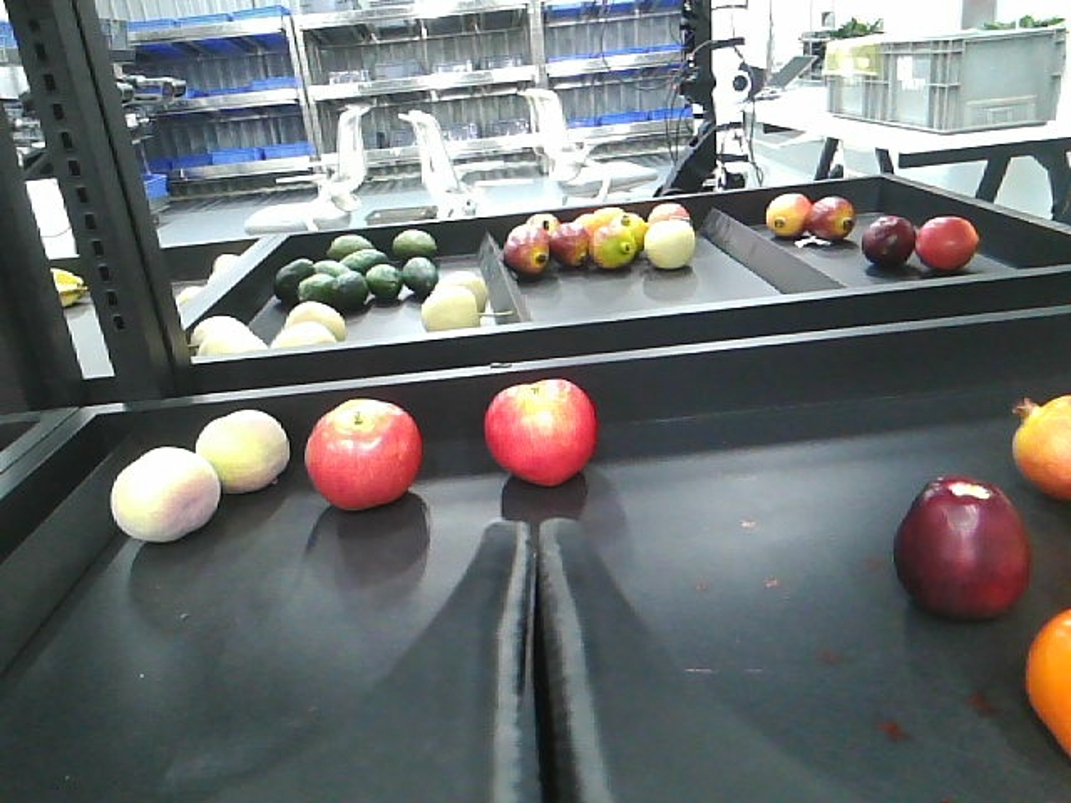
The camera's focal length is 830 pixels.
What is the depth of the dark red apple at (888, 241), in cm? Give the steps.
Real size ≈ 7.4 cm
Opposite edges: (888, 216), (888, 266)
Size in the image = 266 − 216 = 50 px
Depth = focal length × real size ÷ size in the image = 830 × 7.4 ÷ 50 = 122.8 cm
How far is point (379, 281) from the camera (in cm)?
132.6
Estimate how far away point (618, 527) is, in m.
0.66
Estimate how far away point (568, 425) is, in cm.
70.5
